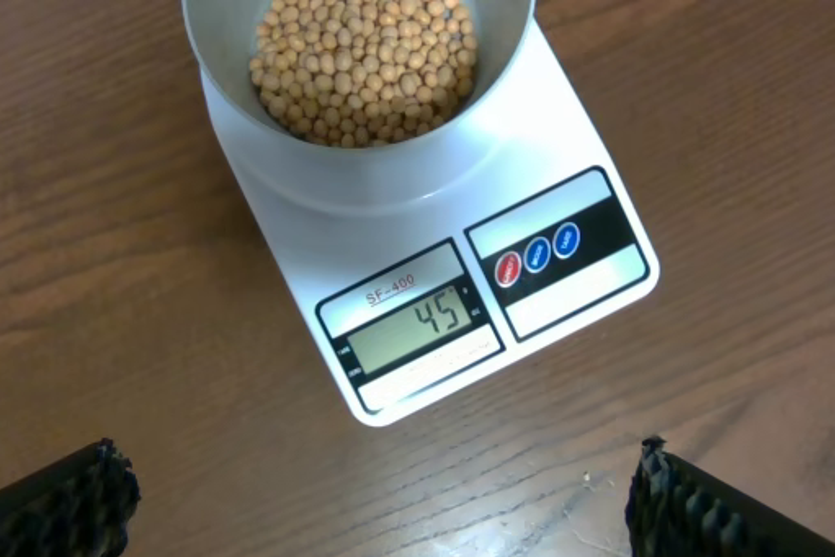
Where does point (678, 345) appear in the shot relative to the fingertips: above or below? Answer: In the shot, point (678, 345) is above the fingertips.
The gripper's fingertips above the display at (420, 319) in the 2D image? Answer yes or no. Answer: No.
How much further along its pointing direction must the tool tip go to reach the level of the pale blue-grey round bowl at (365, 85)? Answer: 0.149 m or so.
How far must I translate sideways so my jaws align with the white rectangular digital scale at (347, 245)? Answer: Best guess: 0.016 m to the left.
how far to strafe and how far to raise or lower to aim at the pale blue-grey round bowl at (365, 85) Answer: Shift 0.008 m to the left and 0.055 m up.
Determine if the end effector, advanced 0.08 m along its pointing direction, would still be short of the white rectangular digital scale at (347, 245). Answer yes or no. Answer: Yes
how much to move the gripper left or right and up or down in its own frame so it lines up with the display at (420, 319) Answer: The in-plane displacement from the gripper axis to the display at (420, 319) amounts to 0.016 m to the right and 0.039 m down.
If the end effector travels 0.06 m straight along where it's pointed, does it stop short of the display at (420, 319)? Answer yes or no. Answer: Yes
